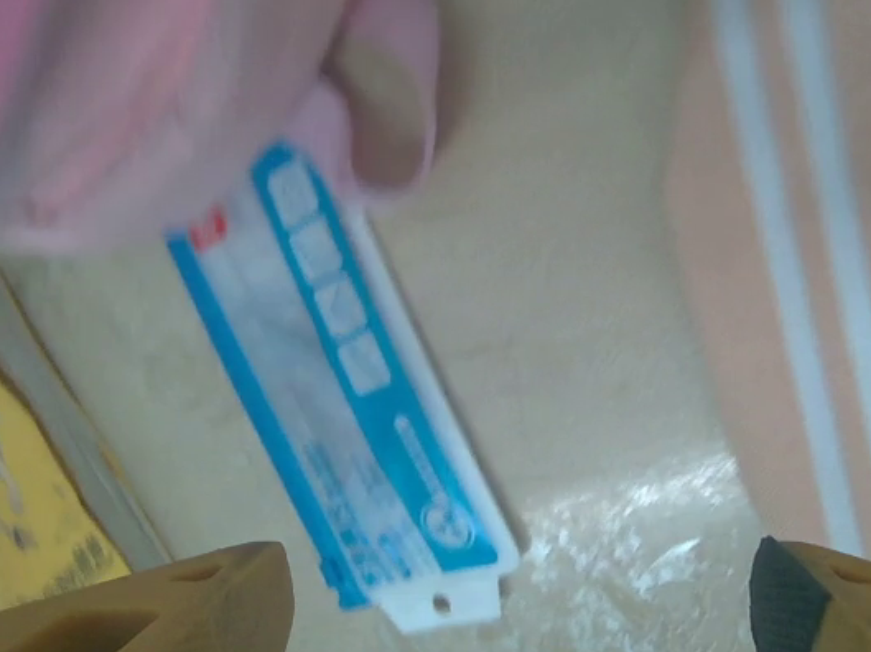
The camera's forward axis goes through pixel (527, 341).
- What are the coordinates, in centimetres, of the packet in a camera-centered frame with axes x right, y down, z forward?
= (-6.1, 2.4, 22.4)
